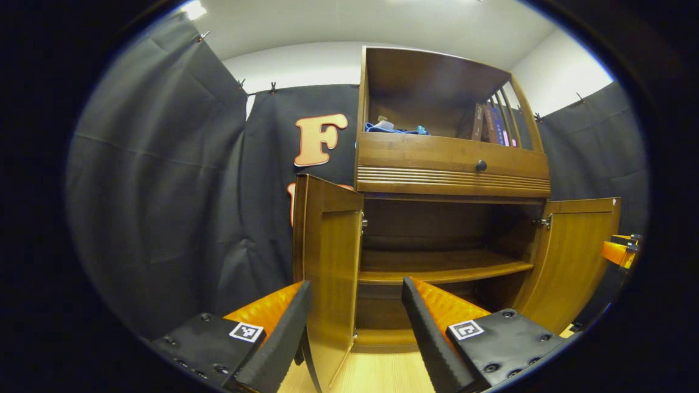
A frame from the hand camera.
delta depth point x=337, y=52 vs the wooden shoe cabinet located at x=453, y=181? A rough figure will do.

Roughly 35 in.

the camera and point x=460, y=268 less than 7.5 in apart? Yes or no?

No.

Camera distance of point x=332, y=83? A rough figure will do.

I'd say 41 in.

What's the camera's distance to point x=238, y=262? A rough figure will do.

It's roughly 31 in from the lens.

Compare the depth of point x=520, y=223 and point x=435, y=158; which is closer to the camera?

Point x=435, y=158 is closest.

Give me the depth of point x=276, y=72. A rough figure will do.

Its depth is about 48 in.

